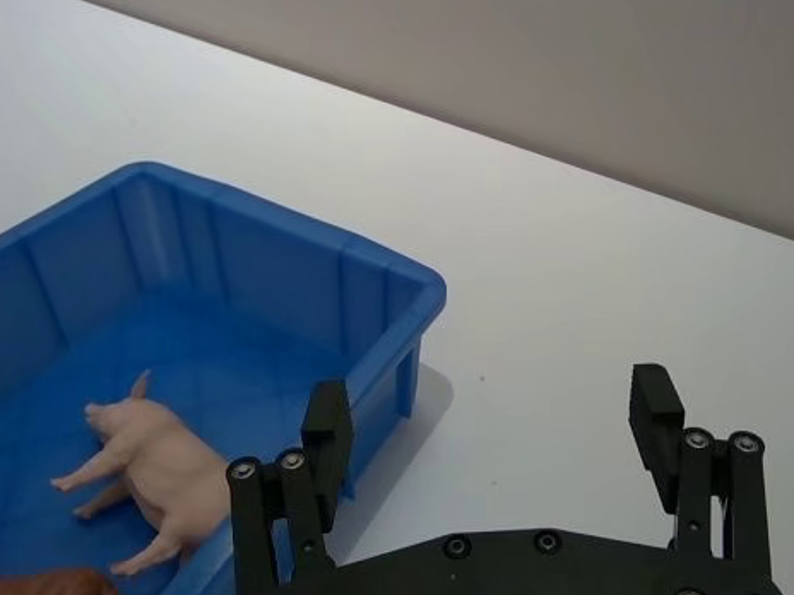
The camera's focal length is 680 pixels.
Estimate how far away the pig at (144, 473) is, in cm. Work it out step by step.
Physical size ≈ 5.3 cm
Edge pixels: (81, 517), (198, 437)
Size in pixels = √((198 - 81)² + (517 - 437)²) = 142 px
Distance = focal length × physical size / size in pixels = 680 × 5.3 / 142 = 25.4 cm
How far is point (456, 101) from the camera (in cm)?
55.3
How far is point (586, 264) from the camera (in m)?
0.415
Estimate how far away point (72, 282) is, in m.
0.302
